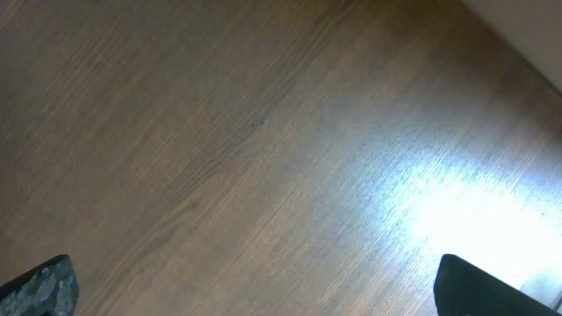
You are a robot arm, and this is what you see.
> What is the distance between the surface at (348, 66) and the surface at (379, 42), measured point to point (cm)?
4.7 centimeters.
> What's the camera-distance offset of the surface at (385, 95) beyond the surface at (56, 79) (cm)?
6.0 centimeters.
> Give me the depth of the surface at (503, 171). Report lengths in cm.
44.0 centimeters.
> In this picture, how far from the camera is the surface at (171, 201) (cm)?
37.7 centimeters.
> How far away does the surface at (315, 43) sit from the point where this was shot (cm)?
39.1 centimeters.
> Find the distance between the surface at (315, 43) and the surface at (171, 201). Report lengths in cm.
24.0 centimeters.
